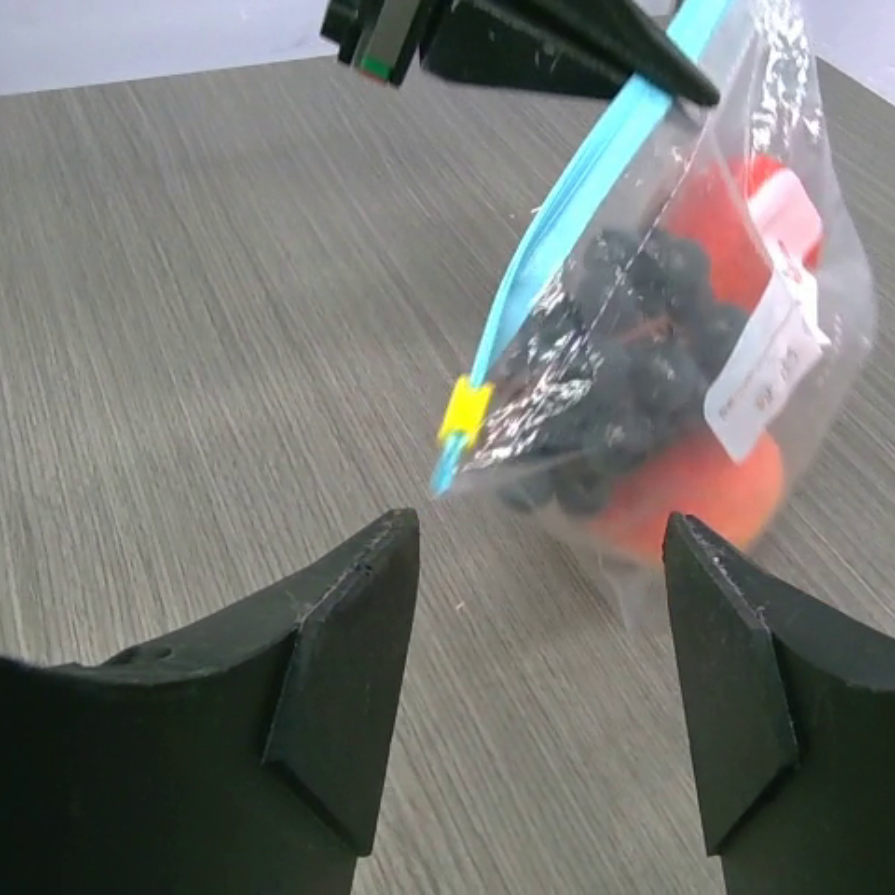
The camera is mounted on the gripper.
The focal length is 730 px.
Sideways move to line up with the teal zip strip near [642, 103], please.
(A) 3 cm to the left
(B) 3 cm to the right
B
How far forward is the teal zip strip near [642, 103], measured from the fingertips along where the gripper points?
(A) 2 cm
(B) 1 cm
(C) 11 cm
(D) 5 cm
C
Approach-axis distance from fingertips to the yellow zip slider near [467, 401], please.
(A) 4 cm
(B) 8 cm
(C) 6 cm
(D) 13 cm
A
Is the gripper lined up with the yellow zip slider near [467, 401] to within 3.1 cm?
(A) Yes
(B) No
A
